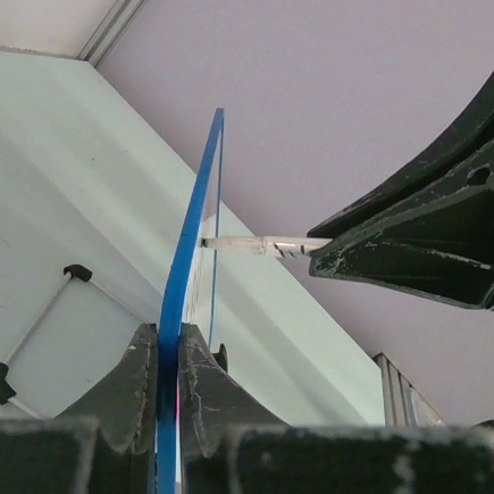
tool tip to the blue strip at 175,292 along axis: 5 mm
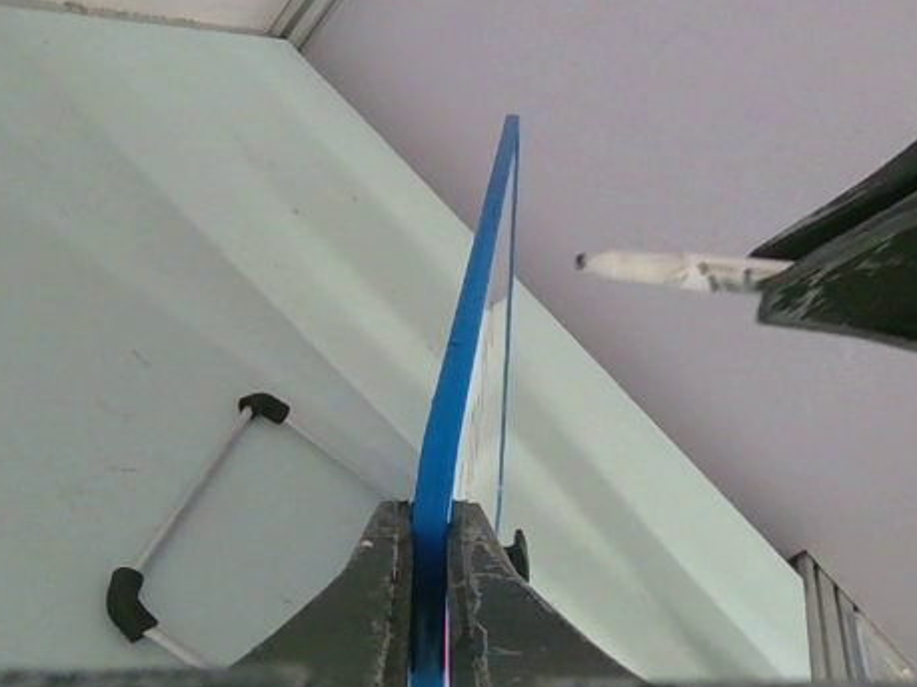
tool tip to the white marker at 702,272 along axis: 105 mm
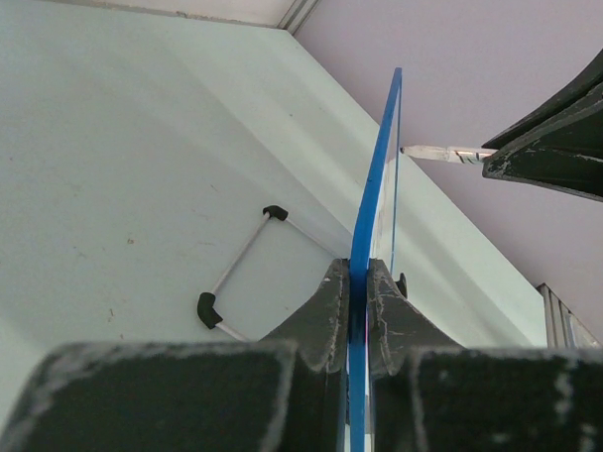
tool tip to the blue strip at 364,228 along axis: 8 mm
